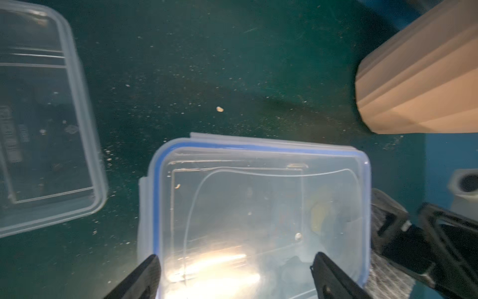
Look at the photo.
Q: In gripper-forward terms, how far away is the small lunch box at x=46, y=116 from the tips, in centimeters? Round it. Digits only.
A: 8
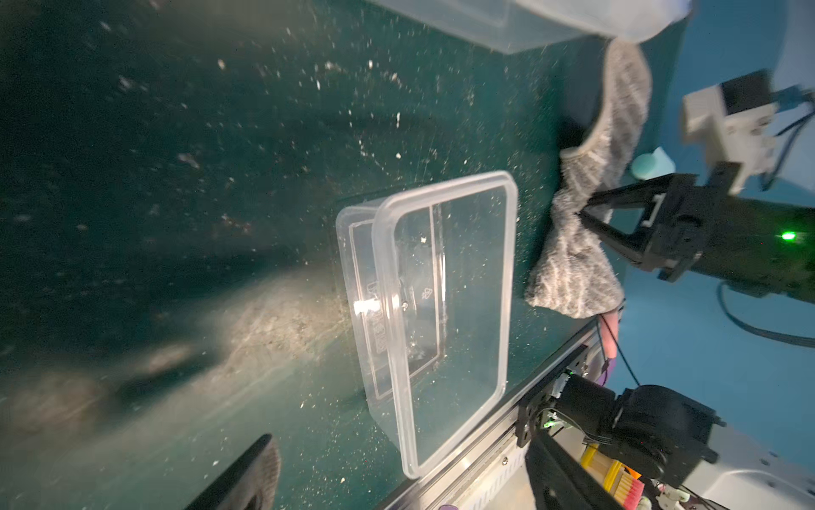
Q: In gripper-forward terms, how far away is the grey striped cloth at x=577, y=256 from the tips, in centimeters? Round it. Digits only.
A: 20
